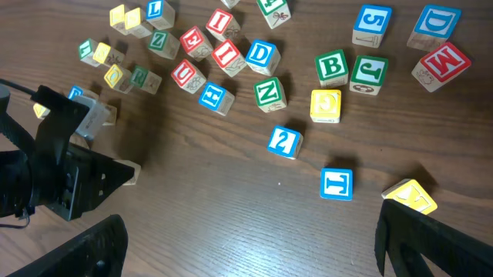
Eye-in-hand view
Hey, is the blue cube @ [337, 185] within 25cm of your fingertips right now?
yes
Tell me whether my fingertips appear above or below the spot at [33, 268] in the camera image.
above
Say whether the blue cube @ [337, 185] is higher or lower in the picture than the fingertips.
higher
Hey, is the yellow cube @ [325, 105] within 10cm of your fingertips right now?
no
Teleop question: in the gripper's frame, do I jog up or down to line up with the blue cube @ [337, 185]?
down
